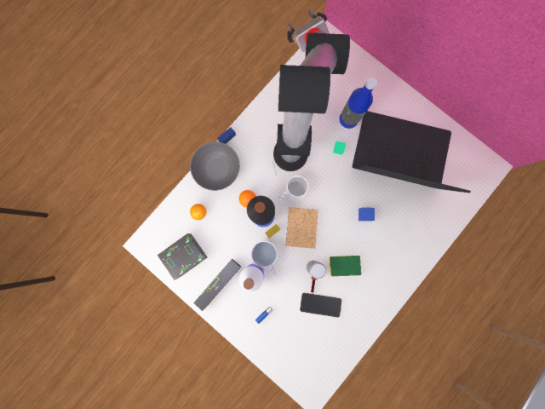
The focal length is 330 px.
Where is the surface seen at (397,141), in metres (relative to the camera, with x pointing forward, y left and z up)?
(1.259, -0.476, 0.239)

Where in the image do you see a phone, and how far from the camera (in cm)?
(320,304), 119.8 cm

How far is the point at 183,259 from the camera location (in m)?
1.17

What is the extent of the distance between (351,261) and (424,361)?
3.758ft

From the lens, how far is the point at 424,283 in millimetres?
1942

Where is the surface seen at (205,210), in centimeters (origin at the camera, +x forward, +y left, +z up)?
(120.6, 24.4, -2.3)

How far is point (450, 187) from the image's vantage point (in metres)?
1.04

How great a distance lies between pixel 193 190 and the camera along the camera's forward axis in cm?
125.3

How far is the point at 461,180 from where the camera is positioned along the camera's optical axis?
1255 millimetres

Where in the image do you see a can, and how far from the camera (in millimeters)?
(316,269), 1088 millimeters

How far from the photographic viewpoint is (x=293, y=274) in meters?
1.22

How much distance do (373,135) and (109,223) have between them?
1.59 m

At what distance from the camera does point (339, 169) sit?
4.134 feet

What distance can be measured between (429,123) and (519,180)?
116.2 centimetres

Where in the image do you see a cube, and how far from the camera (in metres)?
[366, 214], 1.195 metres

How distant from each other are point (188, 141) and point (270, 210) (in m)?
1.24

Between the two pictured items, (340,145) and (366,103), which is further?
(340,145)

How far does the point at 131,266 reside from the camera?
1956mm

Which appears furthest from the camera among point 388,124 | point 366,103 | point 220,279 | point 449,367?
point 449,367

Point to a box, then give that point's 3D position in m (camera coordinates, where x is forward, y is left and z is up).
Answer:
(217, 285), at (1.175, 0.196, -0.287)

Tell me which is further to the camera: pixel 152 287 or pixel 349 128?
pixel 152 287
